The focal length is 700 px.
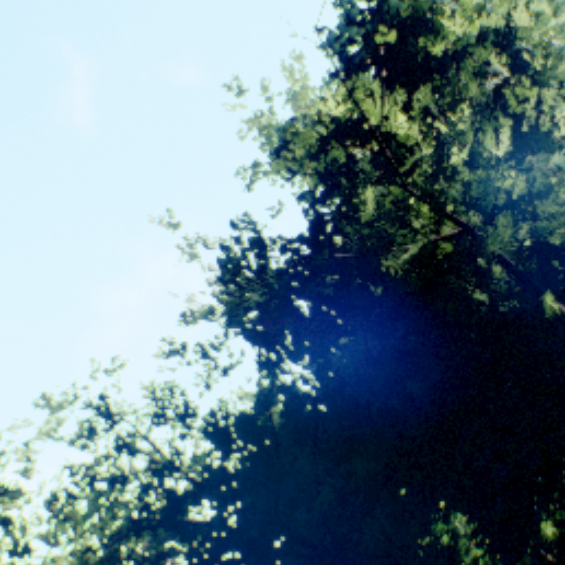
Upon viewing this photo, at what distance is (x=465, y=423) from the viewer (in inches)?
1146

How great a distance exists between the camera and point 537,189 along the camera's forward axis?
1824 cm

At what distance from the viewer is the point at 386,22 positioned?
24.5 m

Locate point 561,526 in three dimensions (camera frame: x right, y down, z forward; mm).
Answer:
(24657, 21329, 58515)

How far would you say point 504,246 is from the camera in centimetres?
1680

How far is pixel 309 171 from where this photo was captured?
674 inches

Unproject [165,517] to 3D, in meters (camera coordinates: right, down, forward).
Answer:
(-3.20, 7.10, 23.15)

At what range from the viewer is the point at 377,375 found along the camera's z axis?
18.8m

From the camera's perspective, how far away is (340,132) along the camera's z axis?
26835mm

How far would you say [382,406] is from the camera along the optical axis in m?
24.0

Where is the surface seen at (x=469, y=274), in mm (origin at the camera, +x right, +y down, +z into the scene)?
(5058, -230, 17958)

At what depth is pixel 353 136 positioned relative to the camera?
85.9 ft
